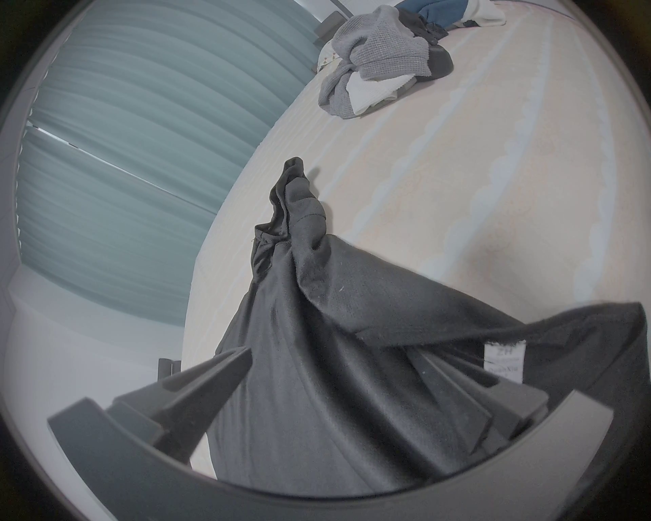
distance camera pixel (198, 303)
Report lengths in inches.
22.4 inches
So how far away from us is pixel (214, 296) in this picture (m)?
0.403 metres
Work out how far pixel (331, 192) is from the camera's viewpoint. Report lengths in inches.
7.5 inches
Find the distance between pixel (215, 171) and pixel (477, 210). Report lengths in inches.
58.3 inches
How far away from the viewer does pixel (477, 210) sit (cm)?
8.5 centimetres
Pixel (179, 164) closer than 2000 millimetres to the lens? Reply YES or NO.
YES
